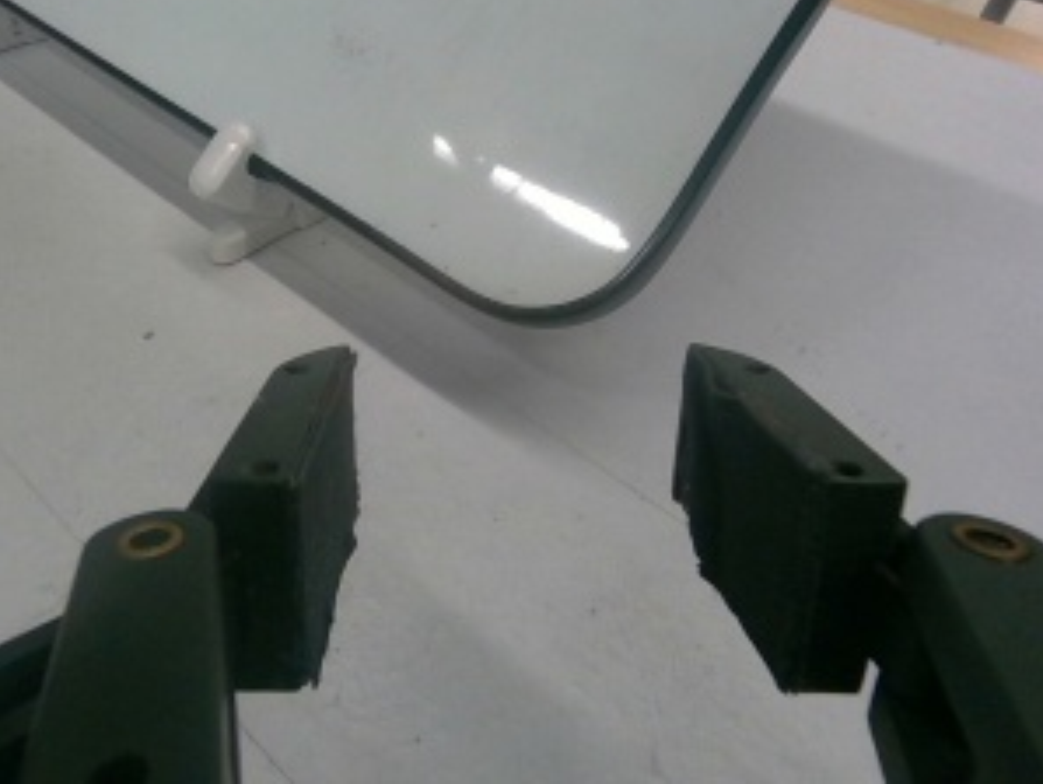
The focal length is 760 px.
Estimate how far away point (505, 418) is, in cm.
18.8
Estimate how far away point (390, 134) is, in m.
0.188
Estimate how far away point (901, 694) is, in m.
0.068
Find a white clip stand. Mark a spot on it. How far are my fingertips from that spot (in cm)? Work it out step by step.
Where the fingertips would meet: pixel (510, 407), depth ≈ 11.2 cm
White clip stand: pixel (267, 211), depth ≈ 21.8 cm
Ahead = object depth - fingertip depth = 21.8 - 11.2 = 10.6 cm
Right of the fingertips ≈ -6.1 cm
Down from the fingertips ≈ -5.0 cm
Straight-line distance = sqrt(ahead^2 + right^2 + down^2) = sqrt(10.6^2 + (-6.1)^2 + (-5.0)^2) = 13.2 cm
